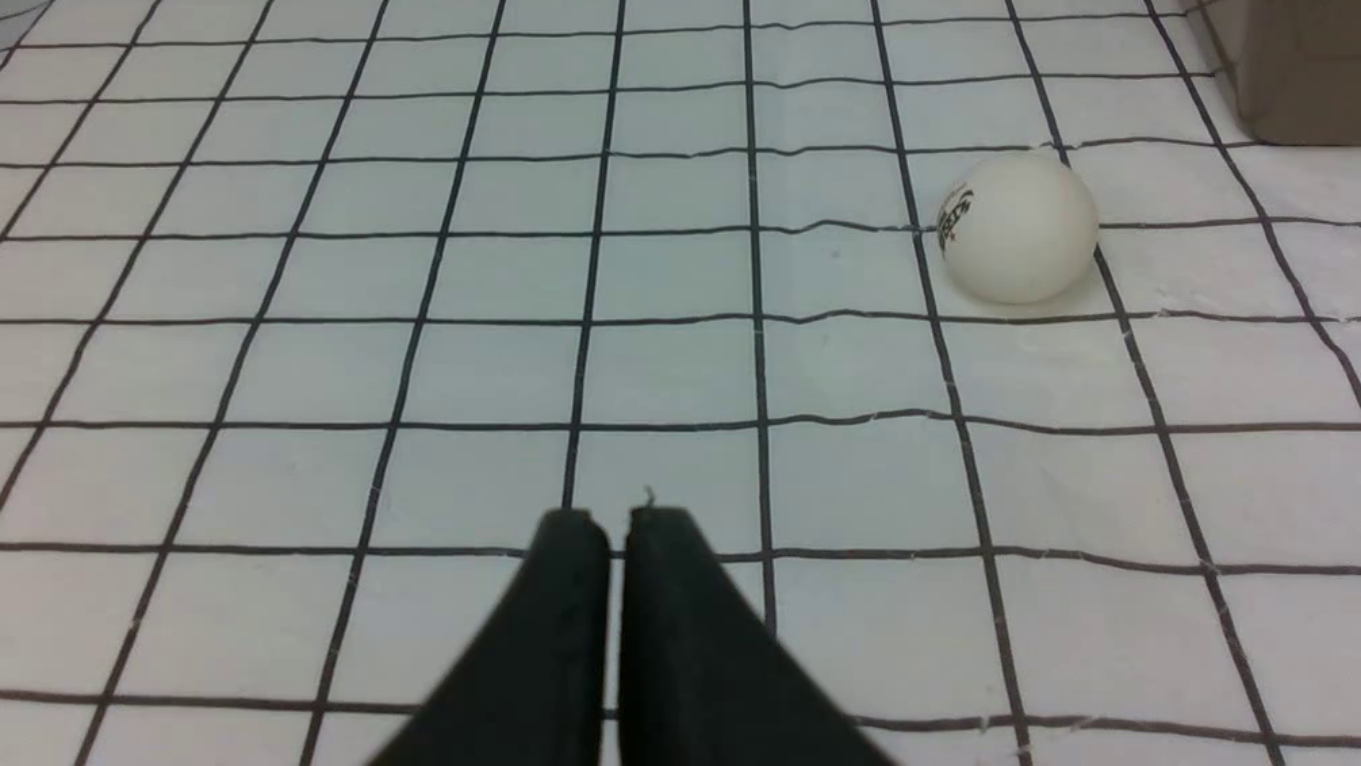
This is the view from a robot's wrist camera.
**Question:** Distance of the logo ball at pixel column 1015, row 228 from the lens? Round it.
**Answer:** About 31 centimeters.

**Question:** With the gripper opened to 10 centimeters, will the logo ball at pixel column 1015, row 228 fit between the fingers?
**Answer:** Yes.

